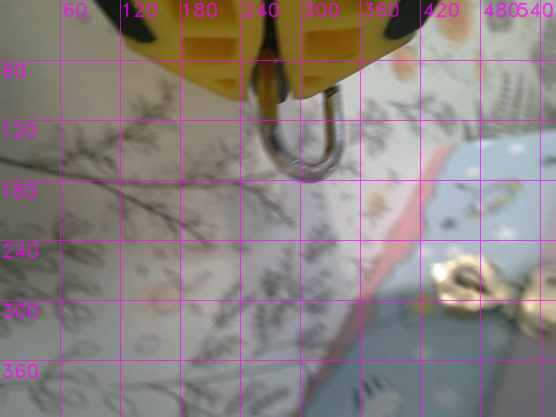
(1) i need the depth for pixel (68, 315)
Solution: 0.09 m
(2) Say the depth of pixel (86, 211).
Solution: 0.09 m
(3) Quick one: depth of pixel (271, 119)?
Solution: 0.08 m
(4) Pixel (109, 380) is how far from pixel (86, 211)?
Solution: 0.05 m
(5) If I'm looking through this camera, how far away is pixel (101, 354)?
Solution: 0.09 m
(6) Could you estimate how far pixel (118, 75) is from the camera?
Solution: 0.09 m
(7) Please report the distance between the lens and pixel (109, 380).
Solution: 0.09 m
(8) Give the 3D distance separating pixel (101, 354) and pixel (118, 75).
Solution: 0.08 m
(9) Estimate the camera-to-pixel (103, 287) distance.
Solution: 0.09 m
